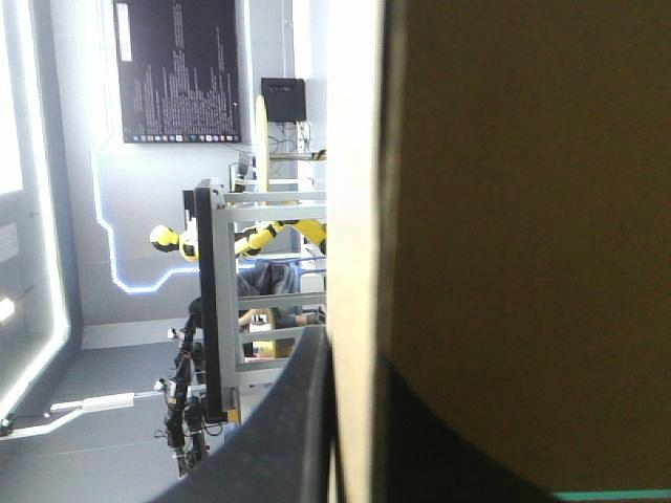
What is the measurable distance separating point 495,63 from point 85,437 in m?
3.998

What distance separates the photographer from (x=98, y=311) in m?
4.452

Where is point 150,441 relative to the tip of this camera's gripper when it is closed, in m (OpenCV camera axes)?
(-1.178, 1.376, 3.284)

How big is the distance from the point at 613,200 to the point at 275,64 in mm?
4545

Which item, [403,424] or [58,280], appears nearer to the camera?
[403,424]

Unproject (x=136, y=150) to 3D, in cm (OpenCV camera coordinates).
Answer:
(-160.5, -62.3, 430.1)

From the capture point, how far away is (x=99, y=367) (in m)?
4.246

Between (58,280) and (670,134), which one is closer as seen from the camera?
(670,134)

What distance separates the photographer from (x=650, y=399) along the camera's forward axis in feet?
0.300

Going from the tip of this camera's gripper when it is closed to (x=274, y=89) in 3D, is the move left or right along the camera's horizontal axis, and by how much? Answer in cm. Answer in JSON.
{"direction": "left", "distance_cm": 42.2}

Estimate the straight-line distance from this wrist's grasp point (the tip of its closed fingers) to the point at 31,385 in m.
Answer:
4.482

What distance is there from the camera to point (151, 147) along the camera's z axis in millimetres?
4319

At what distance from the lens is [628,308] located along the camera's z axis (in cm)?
8.7

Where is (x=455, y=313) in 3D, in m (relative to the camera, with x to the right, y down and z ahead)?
(0.021, 0.015, 0.086)

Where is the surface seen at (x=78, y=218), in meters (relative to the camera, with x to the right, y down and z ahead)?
(-2.081, -0.060, 4.296)

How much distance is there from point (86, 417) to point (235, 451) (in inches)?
161.58

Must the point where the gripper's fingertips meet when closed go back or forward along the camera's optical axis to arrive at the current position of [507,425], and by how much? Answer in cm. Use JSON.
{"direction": "back", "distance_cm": 2.8}

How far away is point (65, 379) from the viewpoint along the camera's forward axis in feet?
13.520

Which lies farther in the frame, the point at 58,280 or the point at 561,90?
the point at 58,280

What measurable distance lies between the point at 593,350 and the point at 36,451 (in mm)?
4046

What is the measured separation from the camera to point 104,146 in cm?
424.7

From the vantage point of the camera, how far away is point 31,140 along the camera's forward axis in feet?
12.995

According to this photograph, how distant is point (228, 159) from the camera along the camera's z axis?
14.596 feet

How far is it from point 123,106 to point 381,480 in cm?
458.2

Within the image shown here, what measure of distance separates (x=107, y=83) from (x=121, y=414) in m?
2.529
